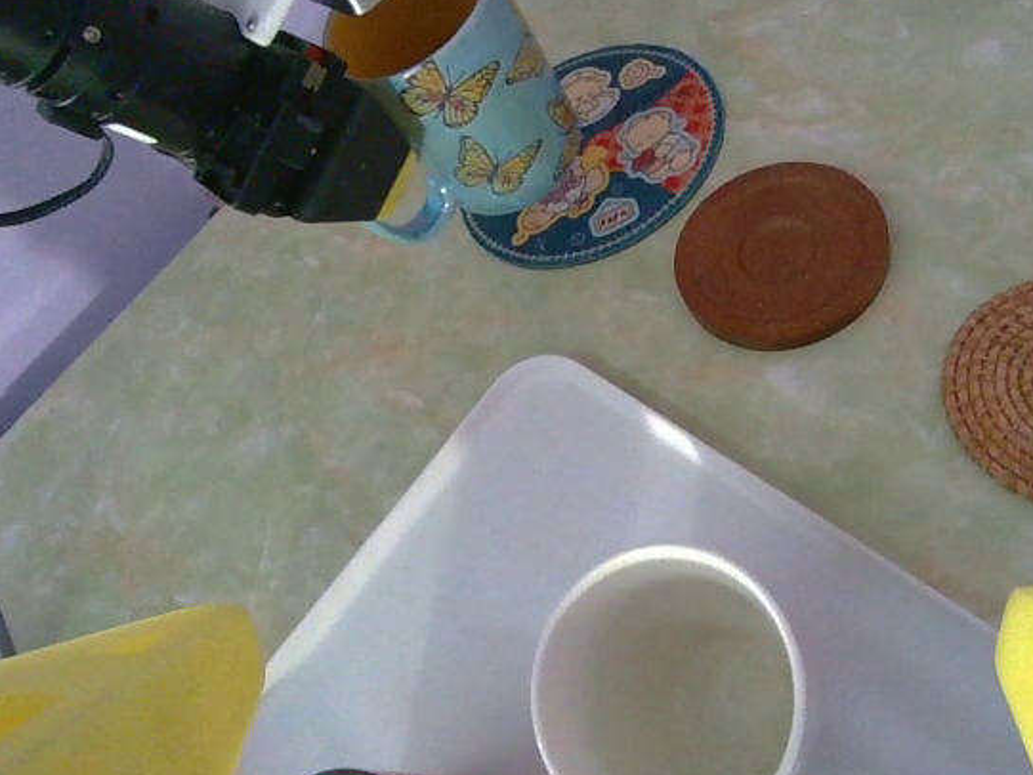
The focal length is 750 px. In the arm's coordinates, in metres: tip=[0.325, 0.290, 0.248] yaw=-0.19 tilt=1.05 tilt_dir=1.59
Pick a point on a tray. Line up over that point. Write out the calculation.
Tray: pixel (476, 510)
Spot straight below the gripper: (798, 728)
Error right in the image ~ -0.162 m
Error up in the image ~ 0.116 m
Image right, in the arm's axes = (cos(yaw), sin(yaw)) = (cos(-0.19), sin(-0.19)) = (0.982, -0.189)
Image up, in the arm's axes = (-sin(yaw), cos(yaw)) = (0.189, 0.982)
Move = error right * image right + error up * image up = -0.162 * (0.982, -0.189) + 0.116 * (0.189, 0.982) = (-0.137, 0.145) m
Target = tip + move = (0.325, 0.290) + (-0.137, 0.145) = (0.188, 0.435) m
Length of the move = sqrt((-0.137)**2 + 0.145**2) = 0.199 m
Lined up already (within 0.02 m)? 0.199 >= 0.02, so no
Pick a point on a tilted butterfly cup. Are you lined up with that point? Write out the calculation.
Tilted butterfly cup: pixel (476, 102)
Spot straight below the gripper: (798, 728)
Error right in the image ~ -0.096 m
Error up in the image ~ 0.247 m
Image right, in the arm's axes = (cos(yaw), sin(yaw)) = (cos(-0.19), sin(-0.19)) = (0.982, -0.189)
Image up, in the arm's axes = (-sin(yaw), cos(yaw)) = (0.189, 0.982)
Move = error right * image right + error up * image up = -0.096 * (0.982, -0.189) + 0.247 * (0.189, 0.982) = (-0.048, 0.261) m
Target = tip + move = (0.325, 0.290) + (-0.048, 0.261) = (0.277, 0.551) m
Length of the move = sqrt((-0.048)**2 + 0.261**2) = 0.265 m
Lined up (within 0.02 m)? 0.265 >= 0.02, so no
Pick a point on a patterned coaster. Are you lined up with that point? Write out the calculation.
Patterned coaster: pixel (644, 128)
Spot straight below the gripper: (798, 728)
Error right in the image ~ -0.059 m
Error up in the image ~ 0.347 m
Image right, in the arm's axes = (cos(yaw), sin(yaw)) = (cos(-0.19), sin(-0.19)) = (0.982, -0.189)
Image up, in the arm's axes = (-sin(yaw), cos(yaw)) = (0.189, 0.982)
Move = error right * image right + error up * image up = -0.059 * (0.982, -0.189) + 0.347 * (0.189, 0.982) = (0.008, 0.352) m
Target = tip + move = (0.325, 0.290) + (0.008, 0.352) = (0.333, 0.642) m
Length of the move = sqrt(0.008**2 + 0.352**2) = 0.352 m
Lined up (within 0.02 m)? 0.352 >= 0.02, so no
